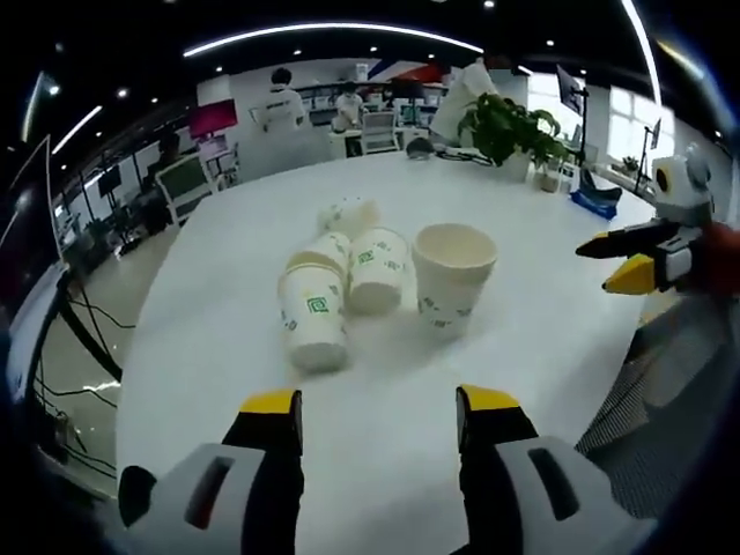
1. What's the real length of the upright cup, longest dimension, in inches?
The estimated length of the upright cup is 4.4 inches.
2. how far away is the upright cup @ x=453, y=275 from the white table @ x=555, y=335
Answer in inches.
Taking depth into account, the white table and the upright cup are 6.7 inches apart.
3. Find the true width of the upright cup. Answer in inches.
Measured across, the upright cup comes to 2.3 inches.
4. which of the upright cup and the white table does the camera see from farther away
In this photo, of the upright cup and the white table, the more distant one is the white table.
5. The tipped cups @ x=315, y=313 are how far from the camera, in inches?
The camera sees the tipped cups @ x=315, y=313 at a depth of 7.9 inches.
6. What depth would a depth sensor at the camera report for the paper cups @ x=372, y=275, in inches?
The distance between the camera and the paper cups @ x=372, y=275 comes out to 9.5 inches.
